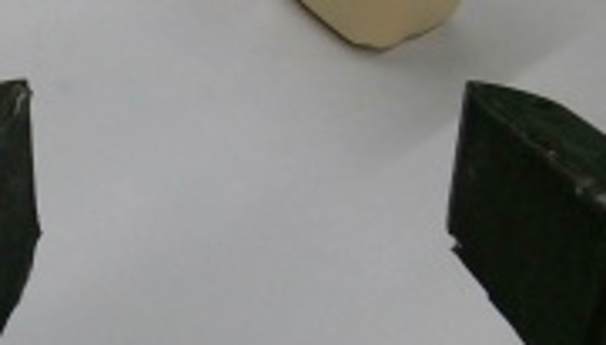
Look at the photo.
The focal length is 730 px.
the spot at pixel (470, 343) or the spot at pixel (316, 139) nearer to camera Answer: spot at pixel (470, 343)
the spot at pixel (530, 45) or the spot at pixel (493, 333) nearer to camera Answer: spot at pixel (493, 333)
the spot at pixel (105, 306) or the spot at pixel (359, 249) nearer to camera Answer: spot at pixel (105, 306)
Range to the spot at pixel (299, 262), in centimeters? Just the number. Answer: 29.5
